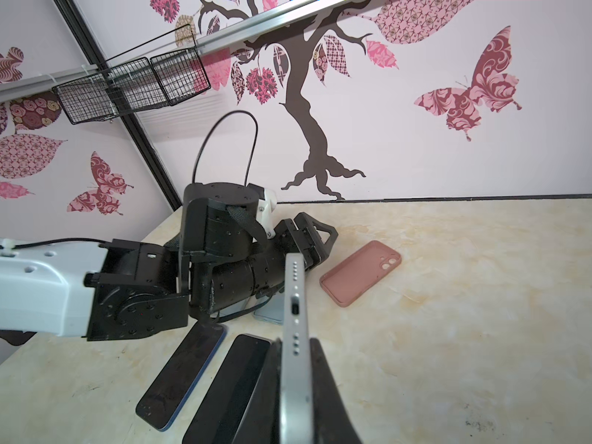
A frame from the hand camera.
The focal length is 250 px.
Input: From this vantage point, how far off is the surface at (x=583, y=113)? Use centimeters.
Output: 45.0cm
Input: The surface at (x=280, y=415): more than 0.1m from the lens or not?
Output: nope
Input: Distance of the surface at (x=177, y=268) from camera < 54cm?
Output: yep
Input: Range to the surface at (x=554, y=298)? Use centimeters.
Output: 35.1cm
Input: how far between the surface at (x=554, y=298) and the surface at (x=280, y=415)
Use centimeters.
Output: 46.6cm
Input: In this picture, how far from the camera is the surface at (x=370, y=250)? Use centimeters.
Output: 50.7cm
